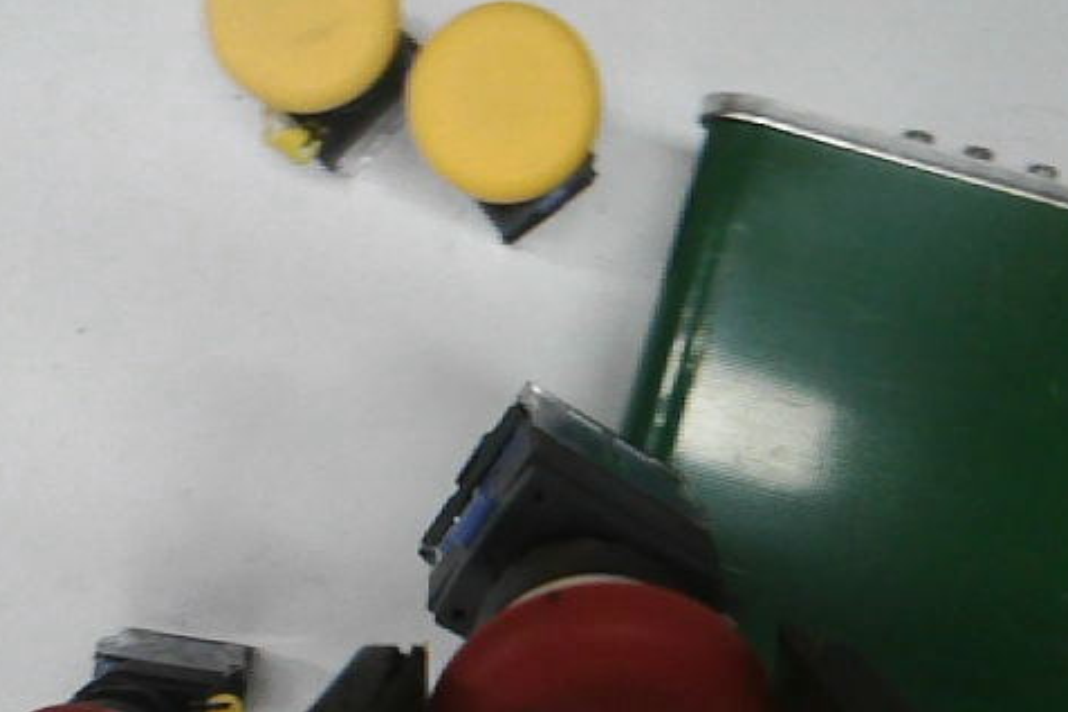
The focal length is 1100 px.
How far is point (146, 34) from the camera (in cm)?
28.7
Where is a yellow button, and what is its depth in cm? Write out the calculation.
Position in the image: (501, 95)
Edges: (409, 102), (600, 102)
Apparent size = 600 - 409 = 191 px
Real size ≈ 3.8 cm
Distance = focal length × real size / apparent size = 1100 × 3.8 / 191 = 21.9 cm
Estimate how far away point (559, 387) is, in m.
0.30
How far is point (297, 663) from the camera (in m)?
0.30
